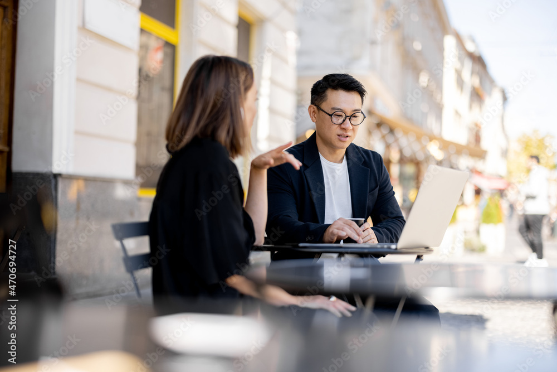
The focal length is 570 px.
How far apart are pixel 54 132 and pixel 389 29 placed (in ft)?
57.5

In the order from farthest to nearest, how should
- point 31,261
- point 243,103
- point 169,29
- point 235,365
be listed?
1. point 169,29
2. point 31,261
3. point 243,103
4. point 235,365

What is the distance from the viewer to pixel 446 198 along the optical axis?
2443mm

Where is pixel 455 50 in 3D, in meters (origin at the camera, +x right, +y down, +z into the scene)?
(13.53, -10.36, 43.28)

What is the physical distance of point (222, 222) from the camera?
171 cm

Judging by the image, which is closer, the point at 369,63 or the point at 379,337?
the point at 379,337

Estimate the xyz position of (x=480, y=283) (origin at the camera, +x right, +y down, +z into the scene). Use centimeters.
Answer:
(70, 34, 197)

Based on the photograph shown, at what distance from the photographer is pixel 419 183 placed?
2183cm

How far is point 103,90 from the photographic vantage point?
224 inches

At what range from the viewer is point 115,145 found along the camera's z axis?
5.86m

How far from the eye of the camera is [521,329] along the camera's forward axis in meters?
4.88

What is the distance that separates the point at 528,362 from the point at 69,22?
4.70 metres

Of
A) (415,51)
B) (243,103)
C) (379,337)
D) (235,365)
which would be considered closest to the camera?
(235,365)

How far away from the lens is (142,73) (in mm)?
6766

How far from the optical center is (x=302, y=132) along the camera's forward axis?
1684 centimetres

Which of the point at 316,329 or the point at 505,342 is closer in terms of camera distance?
the point at 316,329

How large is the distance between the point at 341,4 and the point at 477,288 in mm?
17046

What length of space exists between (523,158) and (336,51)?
40960mm

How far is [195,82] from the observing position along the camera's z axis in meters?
1.90

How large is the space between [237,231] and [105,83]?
4.44m

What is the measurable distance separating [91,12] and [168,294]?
441cm

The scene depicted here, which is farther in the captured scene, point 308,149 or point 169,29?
point 169,29

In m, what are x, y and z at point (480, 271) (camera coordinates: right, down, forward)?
(0.84, 0.35, 2.35)
